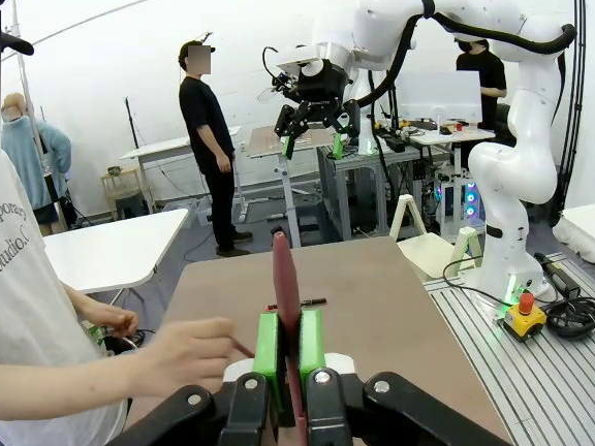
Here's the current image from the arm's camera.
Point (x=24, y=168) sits 2114mm from the camera.
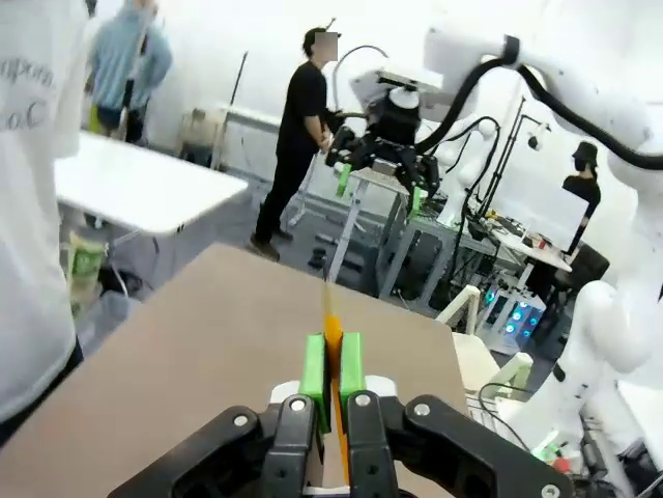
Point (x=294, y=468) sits 86mm from the camera.
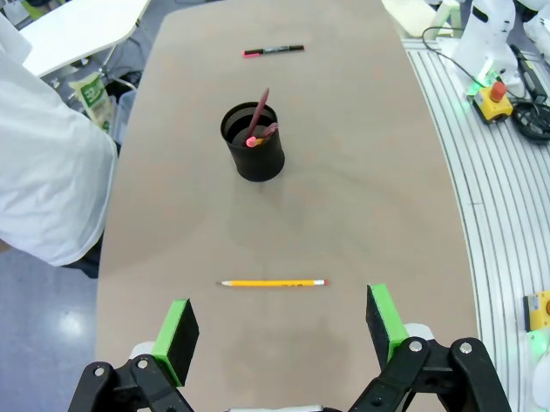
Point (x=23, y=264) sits 1610mm from the camera.
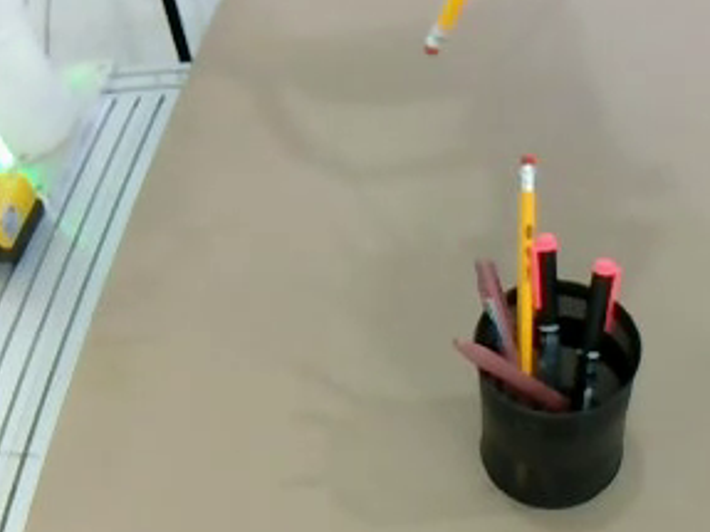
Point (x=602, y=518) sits 462mm from the camera.
